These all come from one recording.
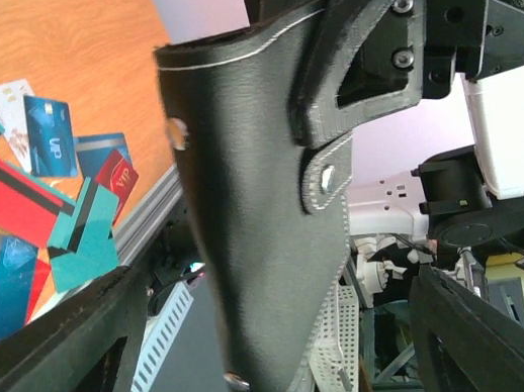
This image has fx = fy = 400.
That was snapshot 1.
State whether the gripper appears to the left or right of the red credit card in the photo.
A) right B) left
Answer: A)
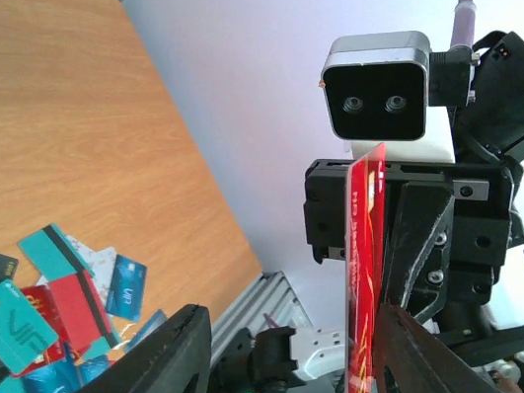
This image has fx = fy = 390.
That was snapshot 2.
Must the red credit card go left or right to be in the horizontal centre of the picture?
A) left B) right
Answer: A)
